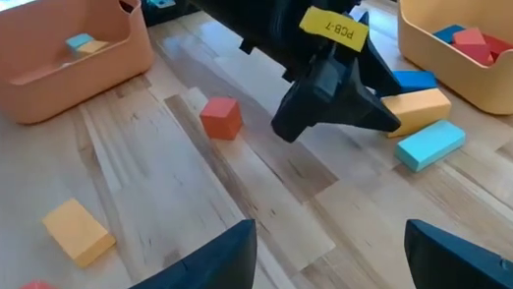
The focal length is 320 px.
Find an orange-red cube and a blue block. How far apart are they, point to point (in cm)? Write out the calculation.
Orange-red cube: at (221, 117), depth: about 30.9 cm
Blue block: at (427, 146), depth: about 28.5 cm
Difference across the image: about 19.2 cm
Depth difference = 30.9 - 28.5 = 2.4 cm
Straight-line distance = sqrt(difference across the image^2 + depth difference^2) = sqrt(19.2^2 + 2.4^2) = 19.3 cm
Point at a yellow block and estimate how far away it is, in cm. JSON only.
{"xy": [84, 239], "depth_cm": 24.3}
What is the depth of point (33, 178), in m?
0.312
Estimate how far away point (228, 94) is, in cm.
38.4
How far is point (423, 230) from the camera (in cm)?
9.4
